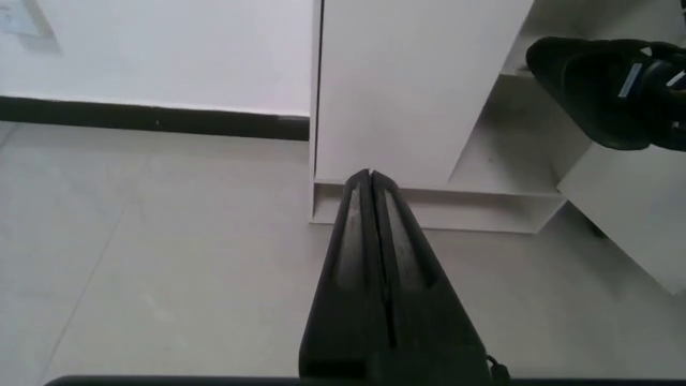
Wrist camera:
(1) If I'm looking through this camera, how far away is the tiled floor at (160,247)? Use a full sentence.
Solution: From the lens, the tiled floor at (160,247) is about 72.4cm away.
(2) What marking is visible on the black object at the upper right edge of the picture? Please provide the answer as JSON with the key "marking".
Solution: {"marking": "short pale stripe"}
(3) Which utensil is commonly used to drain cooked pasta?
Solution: A colander
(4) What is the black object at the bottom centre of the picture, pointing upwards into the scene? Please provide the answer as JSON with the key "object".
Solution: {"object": "robot gripper"}
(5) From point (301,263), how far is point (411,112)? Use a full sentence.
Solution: Going straight from point (301,263) to point (411,112) covers 37.8cm.
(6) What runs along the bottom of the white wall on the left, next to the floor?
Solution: A dark baseboard
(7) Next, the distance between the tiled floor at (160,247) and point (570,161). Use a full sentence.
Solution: The distance of the tiled floor at (160,247) from point (570,161) is about 86.6cm.
